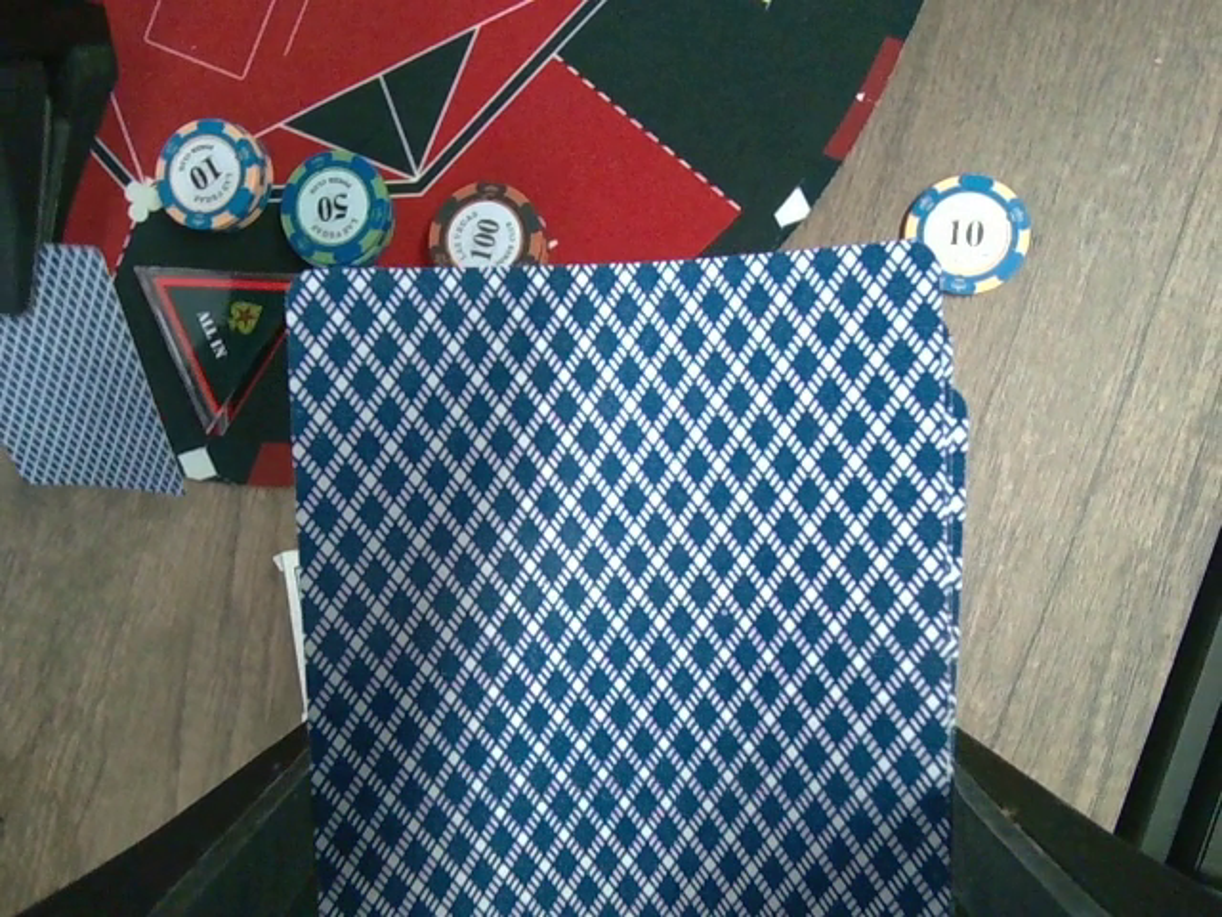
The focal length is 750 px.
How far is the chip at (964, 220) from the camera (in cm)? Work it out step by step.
Physical size ≈ 3.9 cm
Edge pixels: (937, 184), (1008, 279)
Apparent size = √((1008 − 937)² + (279 − 184)²) = 119 px
Distance = focal length × physical size ÷ apparent size = 750 × 3.9 ÷ 119 = 24.6 cm
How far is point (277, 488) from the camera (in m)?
0.283
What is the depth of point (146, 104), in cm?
28.6
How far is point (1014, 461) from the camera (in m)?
0.249
